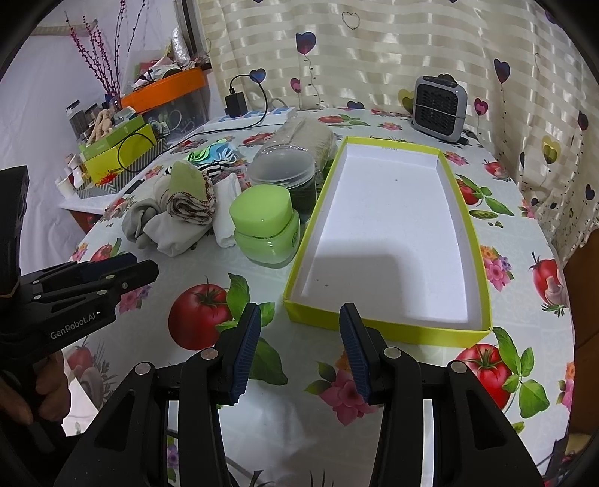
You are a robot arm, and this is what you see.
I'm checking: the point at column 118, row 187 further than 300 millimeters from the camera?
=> Yes.
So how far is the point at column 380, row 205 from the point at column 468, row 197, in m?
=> 0.142 meters.
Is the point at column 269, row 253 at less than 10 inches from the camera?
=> Yes.
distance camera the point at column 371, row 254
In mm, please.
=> 206 millimeters.
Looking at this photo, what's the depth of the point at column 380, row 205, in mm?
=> 247 millimeters.
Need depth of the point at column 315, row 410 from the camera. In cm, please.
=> 12.7 centimeters.
